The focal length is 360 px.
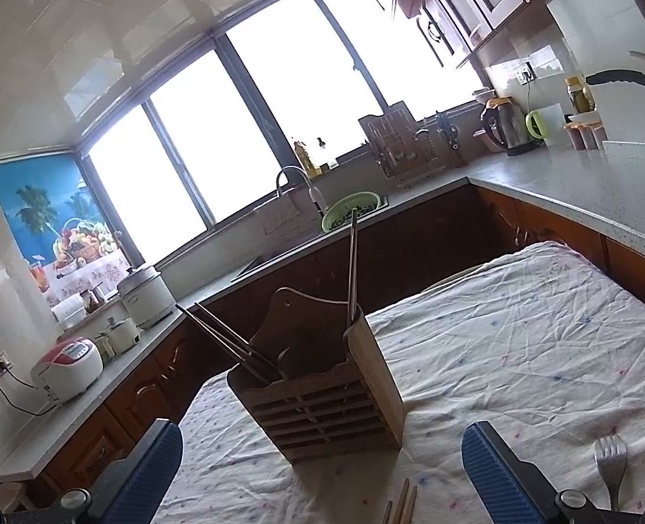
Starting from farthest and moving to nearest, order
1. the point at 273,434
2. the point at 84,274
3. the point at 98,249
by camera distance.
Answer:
the point at 98,249, the point at 84,274, the point at 273,434

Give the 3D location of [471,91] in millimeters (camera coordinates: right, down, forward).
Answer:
(867, -1045, 1868)

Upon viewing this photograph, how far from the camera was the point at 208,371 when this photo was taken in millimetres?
1646

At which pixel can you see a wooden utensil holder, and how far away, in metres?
(324, 394), 0.332 metres

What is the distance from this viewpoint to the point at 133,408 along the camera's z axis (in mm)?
1145

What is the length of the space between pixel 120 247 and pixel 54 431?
5.787 feet

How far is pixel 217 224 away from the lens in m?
2.341

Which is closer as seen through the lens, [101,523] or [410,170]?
[101,523]

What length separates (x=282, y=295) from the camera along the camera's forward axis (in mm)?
385

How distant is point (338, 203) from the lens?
6.019 feet

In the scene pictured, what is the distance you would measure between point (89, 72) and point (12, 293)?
1291 millimetres

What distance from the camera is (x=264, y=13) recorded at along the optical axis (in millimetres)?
1940

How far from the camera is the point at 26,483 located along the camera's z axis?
0.676 m

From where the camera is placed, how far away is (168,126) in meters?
2.236

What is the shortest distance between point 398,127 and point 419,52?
63.6 centimetres

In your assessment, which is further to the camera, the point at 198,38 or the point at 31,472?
the point at 198,38

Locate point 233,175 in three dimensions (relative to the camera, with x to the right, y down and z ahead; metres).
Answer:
(-0.573, -0.572, 2.281)

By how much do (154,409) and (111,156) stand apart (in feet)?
6.510
